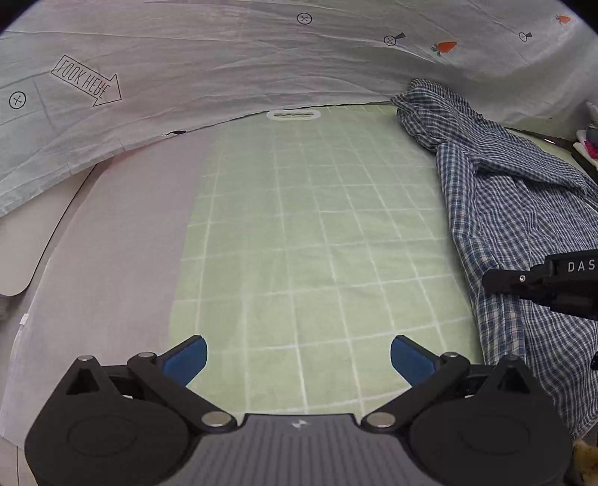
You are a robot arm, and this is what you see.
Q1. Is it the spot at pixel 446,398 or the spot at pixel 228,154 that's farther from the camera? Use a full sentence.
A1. Comparing how far the spot at pixel 446,398 and the spot at pixel 228,154 are from the camera, the farther is the spot at pixel 228,154.

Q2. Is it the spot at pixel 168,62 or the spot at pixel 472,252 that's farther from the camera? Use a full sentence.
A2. From the camera's viewpoint, the farther of the spot at pixel 168,62 and the spot at pixel 472,252 is the spot at pixel 168,62.

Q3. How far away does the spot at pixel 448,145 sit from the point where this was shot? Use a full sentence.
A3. The z-distance from the camera to the spot at pixel 448,145 is 35.7 cm.

